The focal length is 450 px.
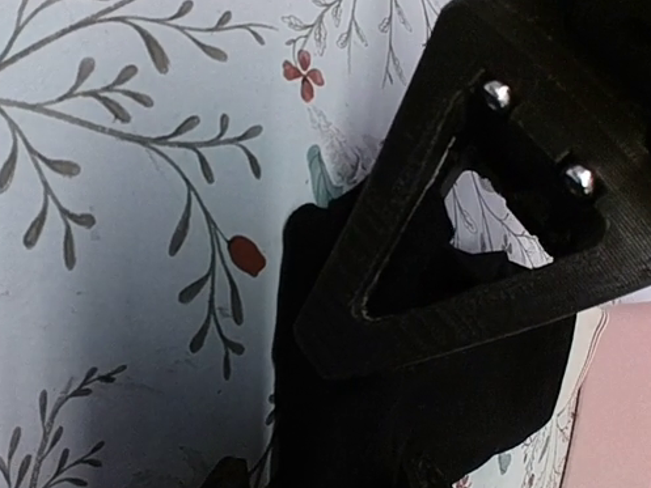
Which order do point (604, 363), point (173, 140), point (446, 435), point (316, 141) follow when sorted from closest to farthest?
point (173, 140)
point (316, 141)
point (446, 435)
point (604, 363)

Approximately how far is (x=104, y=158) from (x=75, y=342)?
0.04m

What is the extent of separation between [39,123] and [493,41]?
0.282 ft

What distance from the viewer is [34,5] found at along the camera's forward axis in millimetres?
68

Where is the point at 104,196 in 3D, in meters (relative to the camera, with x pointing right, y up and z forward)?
(-0.043, 0.009, 0.080)

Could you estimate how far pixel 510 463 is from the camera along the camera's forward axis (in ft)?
0.70

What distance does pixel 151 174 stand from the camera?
0.286 feet

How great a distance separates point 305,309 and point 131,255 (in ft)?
0.12

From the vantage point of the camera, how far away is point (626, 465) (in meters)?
0.26

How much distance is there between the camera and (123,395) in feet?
0.26

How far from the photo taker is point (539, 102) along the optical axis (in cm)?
6.9

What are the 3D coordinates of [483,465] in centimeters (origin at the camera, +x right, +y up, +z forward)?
(7.7, -10.7, 18.9)

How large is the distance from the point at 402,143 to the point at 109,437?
8.2cm

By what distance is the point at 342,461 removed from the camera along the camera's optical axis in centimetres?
10.3

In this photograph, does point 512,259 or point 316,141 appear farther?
point 512,259

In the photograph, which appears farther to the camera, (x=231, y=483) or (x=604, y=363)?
(x=604, y=363)

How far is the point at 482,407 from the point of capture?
0.16 metres

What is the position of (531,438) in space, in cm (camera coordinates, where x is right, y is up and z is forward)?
(12.6, -11.8, 23.5)

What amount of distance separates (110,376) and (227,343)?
28 mm

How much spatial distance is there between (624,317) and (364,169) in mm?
301

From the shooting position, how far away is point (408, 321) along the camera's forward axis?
0.08 metres

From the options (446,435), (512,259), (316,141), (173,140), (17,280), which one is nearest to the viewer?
(17,280)

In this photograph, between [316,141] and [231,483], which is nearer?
[231,483]
